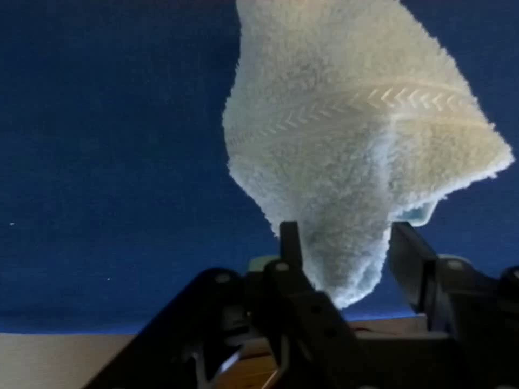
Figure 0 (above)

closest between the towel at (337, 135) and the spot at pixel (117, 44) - The towel at (337, 135)
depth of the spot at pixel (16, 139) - 0.308 metres
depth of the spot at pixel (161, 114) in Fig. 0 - 0.288 metres
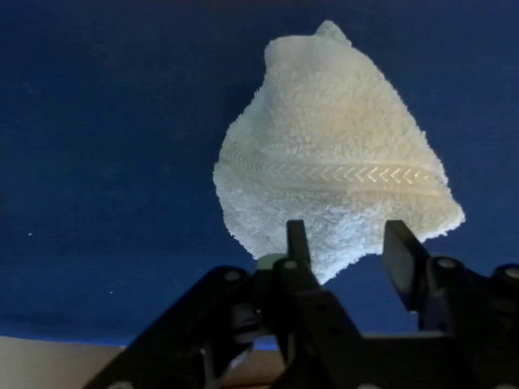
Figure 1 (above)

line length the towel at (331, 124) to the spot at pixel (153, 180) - 0.202 metres
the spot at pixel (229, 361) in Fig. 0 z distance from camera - 0.118 metres
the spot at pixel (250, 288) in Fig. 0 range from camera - 0.123 metres
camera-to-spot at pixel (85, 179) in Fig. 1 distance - 0.346 metres
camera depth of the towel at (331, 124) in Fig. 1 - 0.179 metres
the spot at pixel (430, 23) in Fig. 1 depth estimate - 0.270 metres
